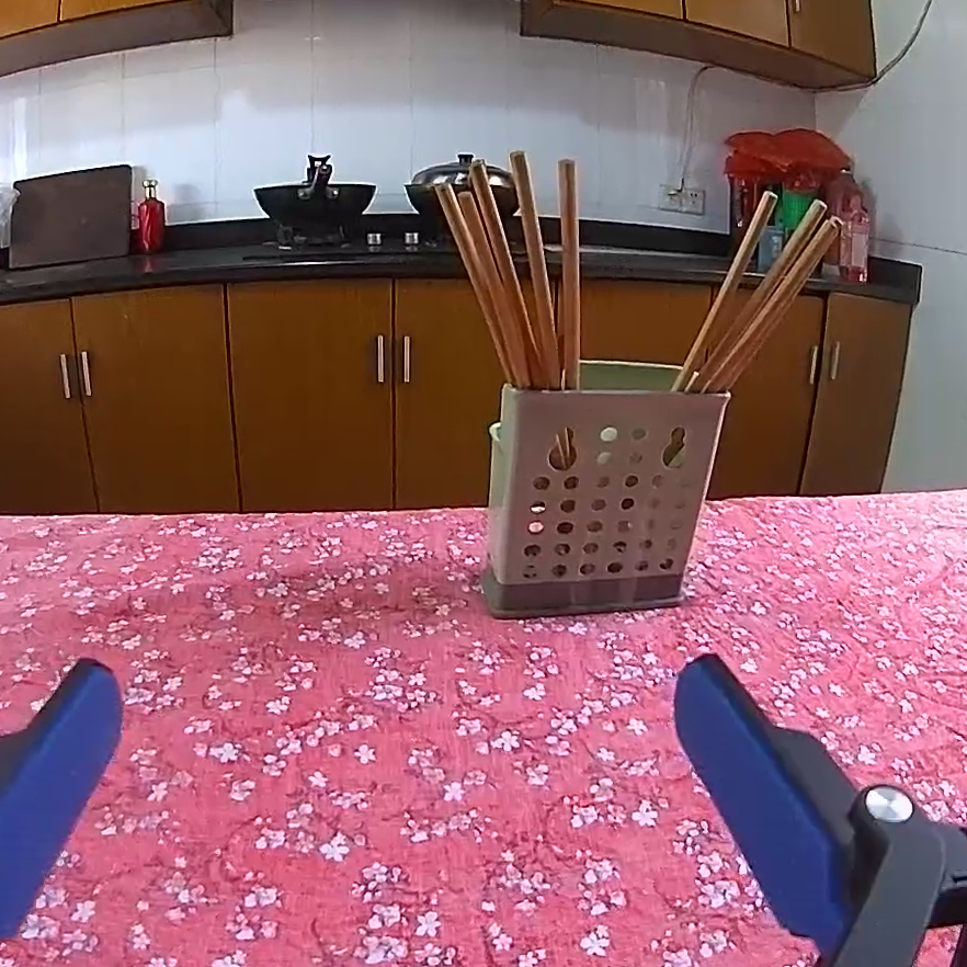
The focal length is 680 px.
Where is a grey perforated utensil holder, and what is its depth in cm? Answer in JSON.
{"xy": [596, 474], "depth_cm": 36.5}
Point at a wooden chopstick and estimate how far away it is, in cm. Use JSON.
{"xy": [542, 316], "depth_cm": 31.9}
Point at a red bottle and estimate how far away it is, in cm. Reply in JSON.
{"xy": [151, 217], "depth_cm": 179.8}
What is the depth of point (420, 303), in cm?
147.9
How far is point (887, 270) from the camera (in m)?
1.602
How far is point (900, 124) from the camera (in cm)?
142.7
